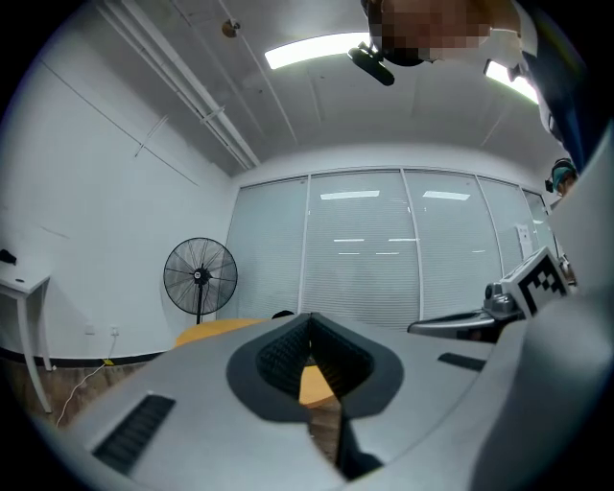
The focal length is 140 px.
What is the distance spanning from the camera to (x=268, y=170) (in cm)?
189.6

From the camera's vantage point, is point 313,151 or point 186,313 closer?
point 186,313

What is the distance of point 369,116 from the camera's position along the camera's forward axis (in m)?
1.713

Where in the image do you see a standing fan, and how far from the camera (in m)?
(199, 277), 1.236 m

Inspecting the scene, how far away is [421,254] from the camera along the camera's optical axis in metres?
1.120

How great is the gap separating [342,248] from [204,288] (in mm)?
1472

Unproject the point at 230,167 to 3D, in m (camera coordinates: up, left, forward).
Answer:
(1.279, 1.264, 2.019)

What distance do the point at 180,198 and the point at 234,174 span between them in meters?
1.069

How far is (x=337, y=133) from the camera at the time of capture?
5.833ft

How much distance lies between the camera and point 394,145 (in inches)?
58.79

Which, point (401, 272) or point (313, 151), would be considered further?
point (313, 151)

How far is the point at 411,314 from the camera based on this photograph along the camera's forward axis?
40.02 inches

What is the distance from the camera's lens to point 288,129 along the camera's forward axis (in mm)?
2090

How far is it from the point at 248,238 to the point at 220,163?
131.0cm

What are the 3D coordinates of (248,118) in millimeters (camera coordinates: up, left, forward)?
(1956, 912, 1696)

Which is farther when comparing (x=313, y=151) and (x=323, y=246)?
(x=313, y=151)

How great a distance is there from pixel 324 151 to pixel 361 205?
974mm

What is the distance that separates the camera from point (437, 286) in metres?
1.005
